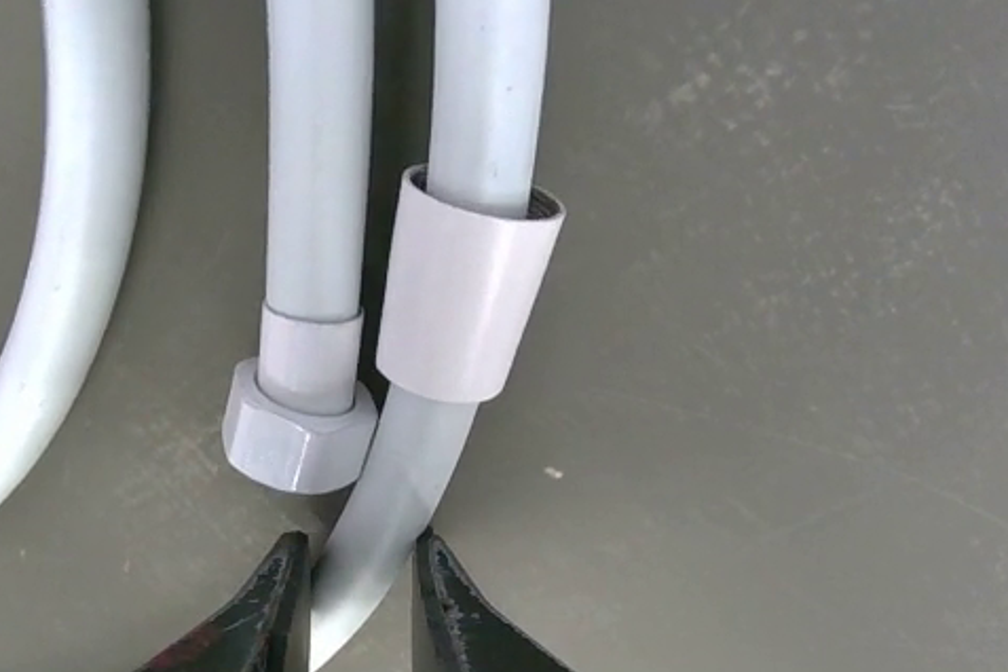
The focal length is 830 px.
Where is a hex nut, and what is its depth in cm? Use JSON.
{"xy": [299, 427], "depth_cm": 12.6}
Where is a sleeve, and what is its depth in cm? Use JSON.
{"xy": [472, 301], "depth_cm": 10.6}
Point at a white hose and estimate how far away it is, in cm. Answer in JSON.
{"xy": [451, 51], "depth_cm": 9.8}
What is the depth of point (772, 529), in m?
0.147
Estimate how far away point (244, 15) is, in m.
0.118
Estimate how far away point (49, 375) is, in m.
0.136
